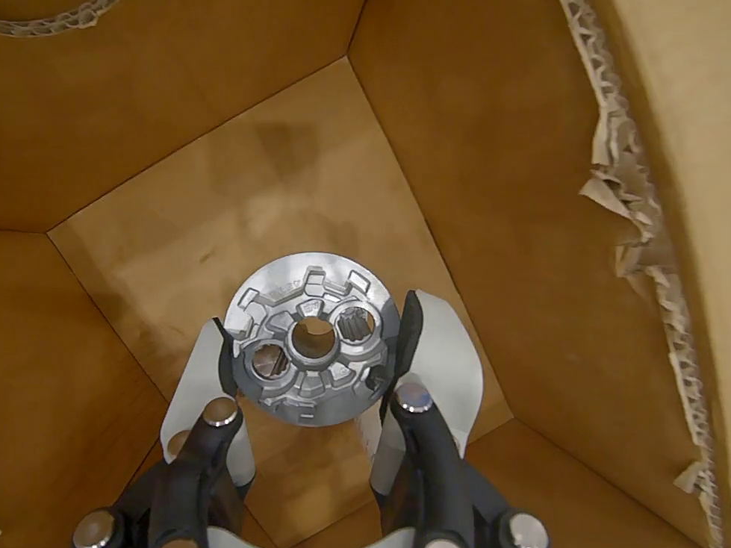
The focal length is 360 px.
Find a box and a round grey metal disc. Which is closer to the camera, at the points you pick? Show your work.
Box: pixel (495, 136), depth ≈ 14.1 cm
Round grey metal disc: pixel (313, 346), depth ≈ 11.0 cm
Comparison: 11.0 < 14.1
Answer: round grey metal disc
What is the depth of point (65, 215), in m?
0.211
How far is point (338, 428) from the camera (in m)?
0.268
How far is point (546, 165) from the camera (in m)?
0.124
